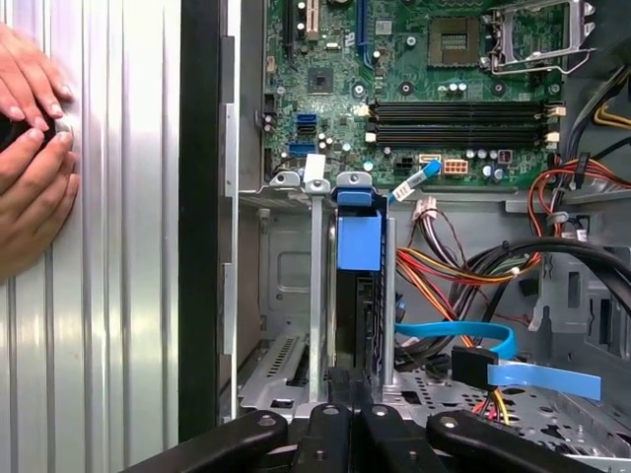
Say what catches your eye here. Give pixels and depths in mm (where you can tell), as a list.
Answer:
- disk (356, 316): 198 mm
- blue cable (448, 332)

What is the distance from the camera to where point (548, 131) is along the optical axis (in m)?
0.30

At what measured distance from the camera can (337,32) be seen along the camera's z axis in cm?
32.8

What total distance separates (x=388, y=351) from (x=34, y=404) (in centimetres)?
37.7

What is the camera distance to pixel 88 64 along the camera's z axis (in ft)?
1.20

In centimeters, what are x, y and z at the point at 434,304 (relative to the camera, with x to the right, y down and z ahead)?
(8.4, 4.5, 27.5)

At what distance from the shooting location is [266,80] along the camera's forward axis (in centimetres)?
33.5

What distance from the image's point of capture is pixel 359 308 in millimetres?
198

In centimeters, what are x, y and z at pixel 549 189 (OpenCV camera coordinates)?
(19.5, -4.3, 32.1)

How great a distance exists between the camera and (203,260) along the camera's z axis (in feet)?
0.60

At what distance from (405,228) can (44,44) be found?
1.251 ft

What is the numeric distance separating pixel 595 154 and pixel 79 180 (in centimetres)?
46.3

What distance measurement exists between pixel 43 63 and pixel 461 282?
403 millimetres

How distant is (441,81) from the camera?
32.2 cm

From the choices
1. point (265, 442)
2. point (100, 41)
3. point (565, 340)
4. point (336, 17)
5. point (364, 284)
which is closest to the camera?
point (265, 442)

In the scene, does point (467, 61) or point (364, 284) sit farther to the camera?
point (467, 61)

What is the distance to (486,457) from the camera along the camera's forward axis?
9.8 cm

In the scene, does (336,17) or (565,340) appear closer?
(565,340)
